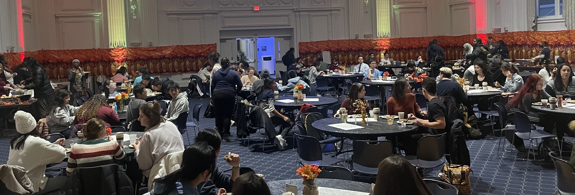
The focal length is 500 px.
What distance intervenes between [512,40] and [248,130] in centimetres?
1183

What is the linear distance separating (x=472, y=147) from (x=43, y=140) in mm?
6319

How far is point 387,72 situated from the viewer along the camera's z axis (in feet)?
41.1

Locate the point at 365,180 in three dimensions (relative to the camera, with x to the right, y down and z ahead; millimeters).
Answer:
(967, 1039, 6180)

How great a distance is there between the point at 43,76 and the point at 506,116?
9.14 metres

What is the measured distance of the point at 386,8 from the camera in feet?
63.9

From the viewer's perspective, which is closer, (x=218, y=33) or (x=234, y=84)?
(x=234, y=84)

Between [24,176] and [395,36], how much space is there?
17.2 metres

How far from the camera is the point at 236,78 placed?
882cm

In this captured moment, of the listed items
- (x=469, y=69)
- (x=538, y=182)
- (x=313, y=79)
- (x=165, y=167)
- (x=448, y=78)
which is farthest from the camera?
(x=313, y=79)

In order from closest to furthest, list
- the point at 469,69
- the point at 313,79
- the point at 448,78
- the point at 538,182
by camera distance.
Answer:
the point at 538,182, the point at 448,78, the point at 469,69, the point at 313,79

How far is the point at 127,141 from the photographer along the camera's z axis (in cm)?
560

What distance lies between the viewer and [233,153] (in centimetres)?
807

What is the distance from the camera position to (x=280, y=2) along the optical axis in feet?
62.7

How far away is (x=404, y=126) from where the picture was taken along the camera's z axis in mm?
5828

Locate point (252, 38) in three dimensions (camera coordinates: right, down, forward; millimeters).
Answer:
(-1369, -2313, 19500)

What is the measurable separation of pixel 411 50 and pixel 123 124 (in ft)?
47.2

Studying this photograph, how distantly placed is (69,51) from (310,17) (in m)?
8.85

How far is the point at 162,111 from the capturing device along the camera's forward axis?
27.5ft

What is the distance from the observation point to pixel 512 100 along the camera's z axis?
25.4ft

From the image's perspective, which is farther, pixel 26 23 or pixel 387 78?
pixel 26 23

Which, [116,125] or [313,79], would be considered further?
[313,79]

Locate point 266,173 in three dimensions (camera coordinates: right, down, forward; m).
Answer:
(-0.29, 1.05, 6.91)
